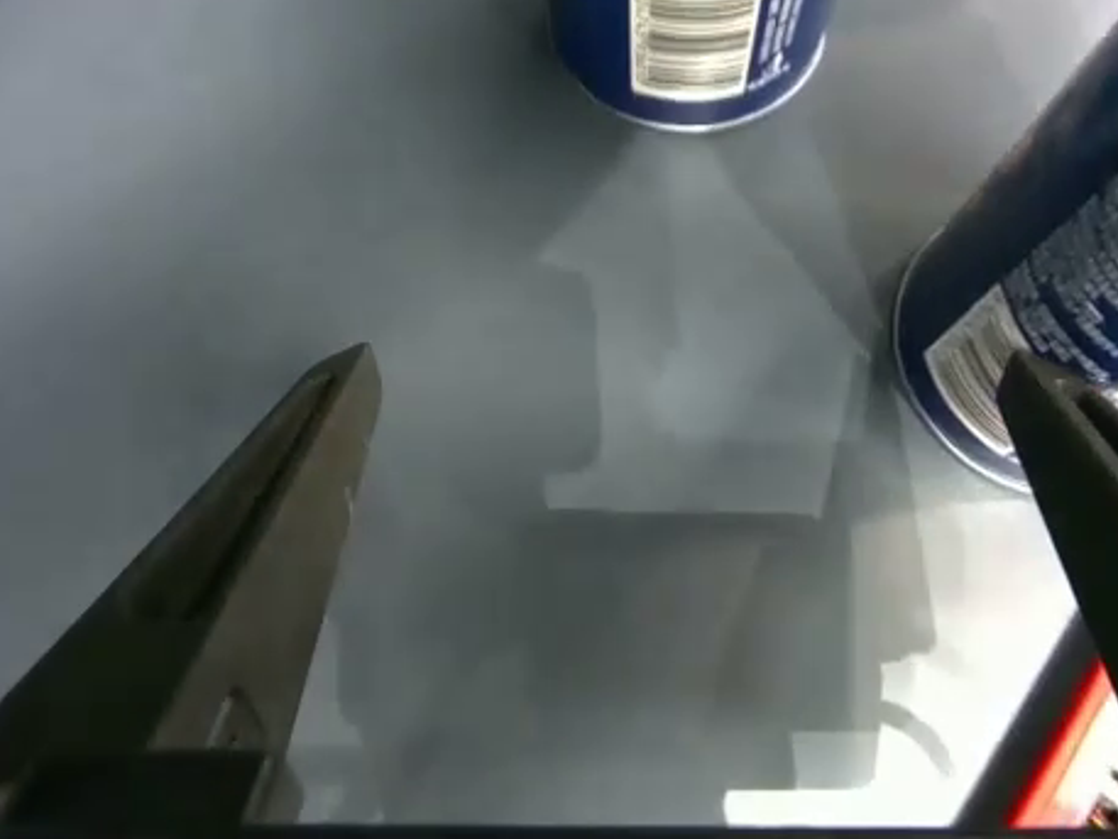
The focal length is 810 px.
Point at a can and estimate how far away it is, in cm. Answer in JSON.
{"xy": [688, 33], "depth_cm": 15.6}
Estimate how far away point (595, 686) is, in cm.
15.2
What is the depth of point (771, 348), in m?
0.170
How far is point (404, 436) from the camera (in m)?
0.167
